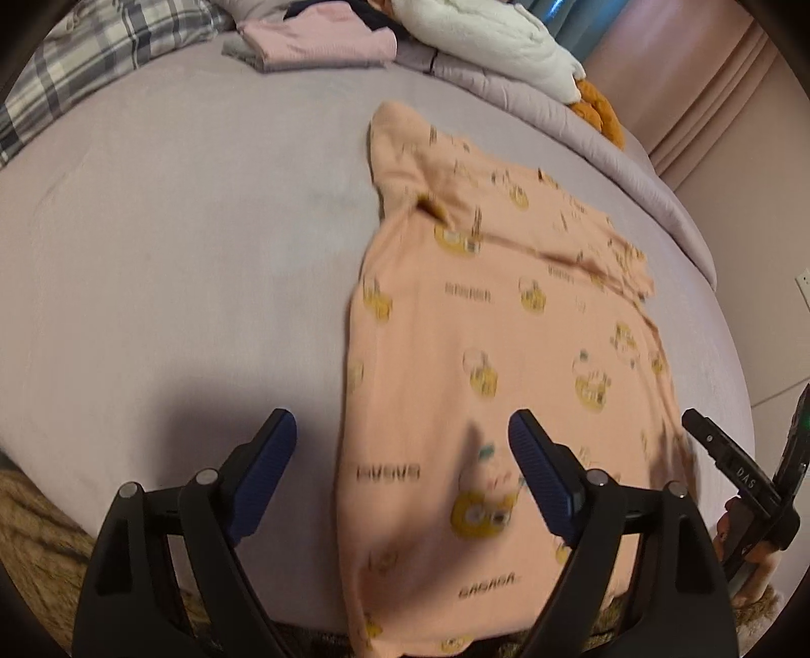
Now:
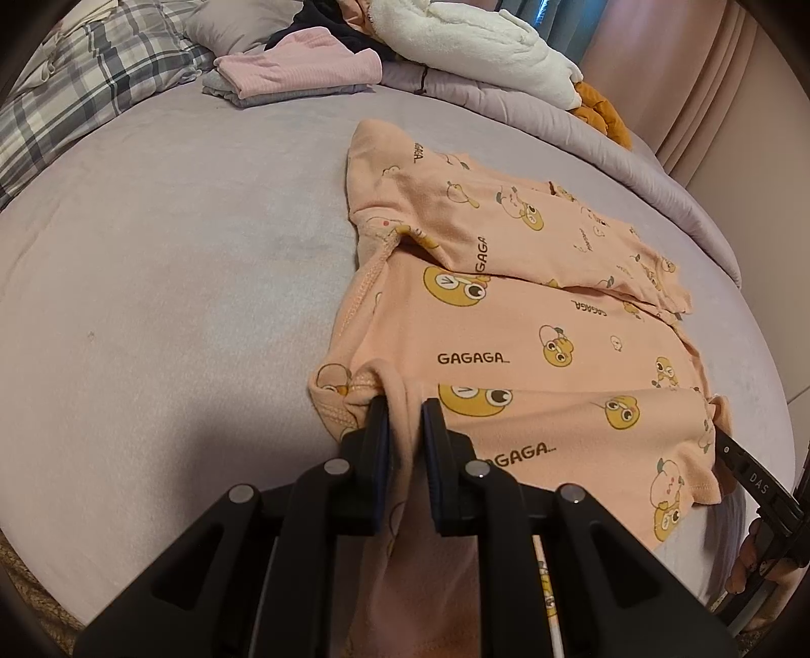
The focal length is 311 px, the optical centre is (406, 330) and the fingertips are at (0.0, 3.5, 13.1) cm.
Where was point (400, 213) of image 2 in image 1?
[416, 183]
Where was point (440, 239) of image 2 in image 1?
[446, 206]
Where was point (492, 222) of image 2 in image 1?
[487, 198]
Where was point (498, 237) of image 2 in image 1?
[491, 210]
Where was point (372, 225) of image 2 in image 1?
[395, 190]
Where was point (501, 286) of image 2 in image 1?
[491, 247]
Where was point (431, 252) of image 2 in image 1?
[439, 215]
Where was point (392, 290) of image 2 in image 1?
[409, 238]
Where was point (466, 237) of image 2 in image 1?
[466, 207]
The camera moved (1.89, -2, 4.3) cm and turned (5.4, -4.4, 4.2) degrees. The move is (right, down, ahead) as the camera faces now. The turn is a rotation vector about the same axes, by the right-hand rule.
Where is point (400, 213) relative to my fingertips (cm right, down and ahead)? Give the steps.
Match in image 1: (416, 183)
Lens distortion: small
Corrected for the turn = (416, 183) rotated by (-5.4, 4.4, -4.2) degrees = (430, 216)
Disparity in x = 430 - 400 = 30 px
Pixels from centre = 430 - 406 = 24 px
Depth = (focal length · move right - pixels from centre · move ahead) / disparity = (311 · 1.89 - 24 · 4.3) / 30 = (587.79 - 103.2) / 30 = 484.59 / 30 = 16.2 cm
Right of the camera ≈ -0.3 cm
Down from the camera ≈ -6.4 cm
Offset = (right, down, depth) - fingertips = (-0.3, -6.4, 16.2) - (0.0, 3.5, 13.1) = (-0.3, -9.9, 3.1) cm
If I closed now, would that point be between the fingertips? no
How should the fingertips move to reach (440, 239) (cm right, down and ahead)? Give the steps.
Match in image 1: (446, 206)
Lens distortion: small
Corrected for the turn = (446, 206) rotated by (-5.4, 4.4, -4.2) degrees = (461, 234)
Disparity in x = 461 - 440 = 21 px
Pixels from centre = 461 - 406 = 55 px
Depth = (focal length · move right - pixels from centre · move ahead) / disparity = (311 · 1.89 - 55 · 4.3) / 21 = (587.79 - 236.5) / 21 = 351.29 / 21 = 16.7 cm
Right of the camera ≈ 1.9 cm
Down from the camera ≈ -5.1 cm
Offset = (right, down, depth) - fingertips = (1.9, -5.1, 16.7) - (0.0, 3.5, 13.1) = (1.9, -8.6, 3.6) cm
If I closed now, would that point be between the fingertips? no
